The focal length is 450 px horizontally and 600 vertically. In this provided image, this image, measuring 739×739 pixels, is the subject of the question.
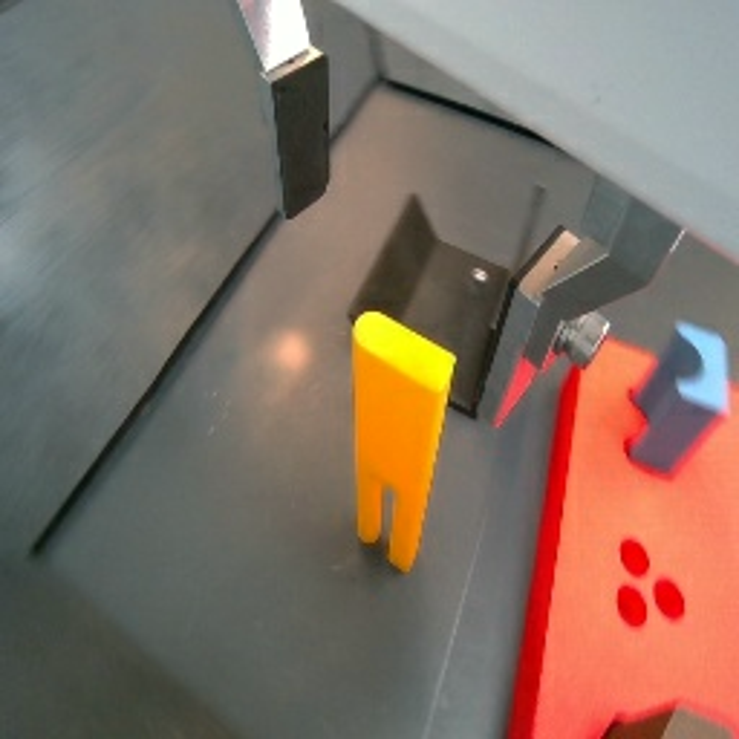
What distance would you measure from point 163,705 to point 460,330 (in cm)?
27.3

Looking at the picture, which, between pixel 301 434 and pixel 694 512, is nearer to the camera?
pixel 694 512

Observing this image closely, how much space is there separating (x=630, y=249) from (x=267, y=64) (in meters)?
0.09

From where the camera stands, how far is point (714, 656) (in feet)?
0.70

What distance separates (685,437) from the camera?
0.776ft

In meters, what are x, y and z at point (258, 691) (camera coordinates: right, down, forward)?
(-0.058, 0.136, 0.254)

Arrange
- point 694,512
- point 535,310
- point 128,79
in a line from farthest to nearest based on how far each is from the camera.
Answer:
point 128,79 > point 694,512 > point 535,310

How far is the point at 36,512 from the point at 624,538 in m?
0.35

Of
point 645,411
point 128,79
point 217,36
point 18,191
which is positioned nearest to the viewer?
point 645,411

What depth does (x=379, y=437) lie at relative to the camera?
0.20 metres

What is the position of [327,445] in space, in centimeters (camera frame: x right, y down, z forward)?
(-2.4, 4.0, 32.5)

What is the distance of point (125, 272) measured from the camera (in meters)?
0.34

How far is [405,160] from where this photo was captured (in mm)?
477

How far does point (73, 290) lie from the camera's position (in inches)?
12.31

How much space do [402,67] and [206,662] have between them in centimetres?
50.4

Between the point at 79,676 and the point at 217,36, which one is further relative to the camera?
the point at 217,36

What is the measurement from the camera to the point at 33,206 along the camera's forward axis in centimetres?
30.5

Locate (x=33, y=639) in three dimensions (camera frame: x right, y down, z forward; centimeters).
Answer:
(-17.3, 10.5, 23.6)

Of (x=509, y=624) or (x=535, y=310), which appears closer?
(x=535, y=310)

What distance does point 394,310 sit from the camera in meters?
0.36

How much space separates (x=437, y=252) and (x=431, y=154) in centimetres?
12.2

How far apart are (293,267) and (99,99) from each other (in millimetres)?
174

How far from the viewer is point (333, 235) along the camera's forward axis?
0.42m
